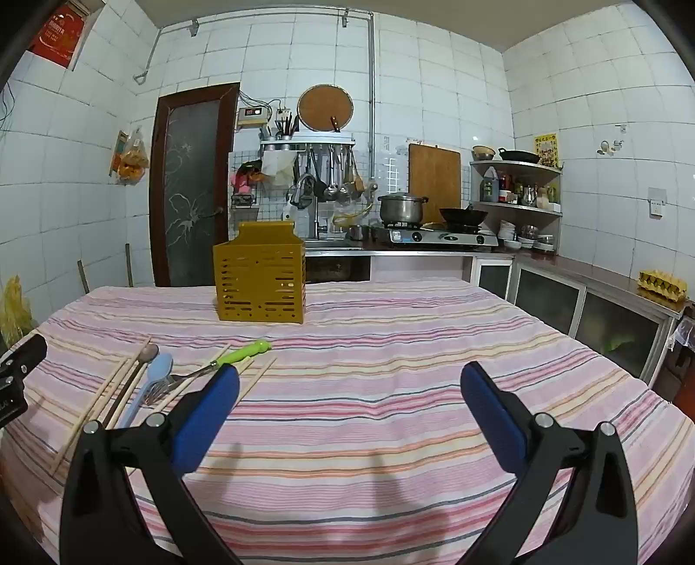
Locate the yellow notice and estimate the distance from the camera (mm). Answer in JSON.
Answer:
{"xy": [546, 150], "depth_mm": 1471}

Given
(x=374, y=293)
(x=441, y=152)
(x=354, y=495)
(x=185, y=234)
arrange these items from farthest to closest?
1. (x=441, y=152)
2. (x=185, y=234)
3. (x=374, y=293)
4. (x=354, y=495)

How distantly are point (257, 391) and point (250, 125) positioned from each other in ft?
5.714

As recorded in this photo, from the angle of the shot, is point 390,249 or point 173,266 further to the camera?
point 173,266

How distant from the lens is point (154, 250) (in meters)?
1.548

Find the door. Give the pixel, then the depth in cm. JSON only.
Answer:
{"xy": [190, 183], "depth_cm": 148.9}

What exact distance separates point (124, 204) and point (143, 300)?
1621 mm

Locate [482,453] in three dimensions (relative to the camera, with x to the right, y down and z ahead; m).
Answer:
(0.107, 0.135, 0.164)

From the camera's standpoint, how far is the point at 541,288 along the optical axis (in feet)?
3.929

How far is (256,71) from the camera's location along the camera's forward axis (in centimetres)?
133.2

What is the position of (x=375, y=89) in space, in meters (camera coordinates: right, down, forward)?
(0.187, -1.384, 1.516)

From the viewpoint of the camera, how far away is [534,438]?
2.12 inches

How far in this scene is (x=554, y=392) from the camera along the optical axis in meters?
0.218

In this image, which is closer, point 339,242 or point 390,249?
point 390,249

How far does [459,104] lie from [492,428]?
232.1 cm

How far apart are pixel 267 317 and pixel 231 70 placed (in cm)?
191.1

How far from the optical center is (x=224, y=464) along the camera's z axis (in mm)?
154

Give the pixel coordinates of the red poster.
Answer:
(59,32)

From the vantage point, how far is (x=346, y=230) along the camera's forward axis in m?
1.700

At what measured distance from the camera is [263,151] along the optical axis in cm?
138.7
